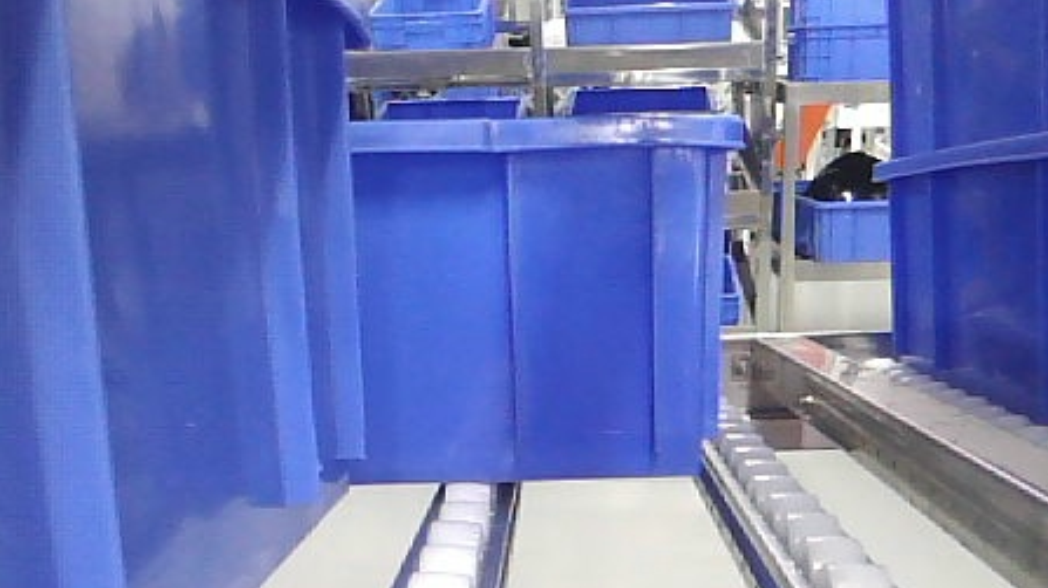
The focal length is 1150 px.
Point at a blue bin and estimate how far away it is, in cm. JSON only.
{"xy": [542, 289], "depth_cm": 54.2}
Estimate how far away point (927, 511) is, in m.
0.619
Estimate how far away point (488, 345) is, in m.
0.549
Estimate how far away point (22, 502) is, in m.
0.206
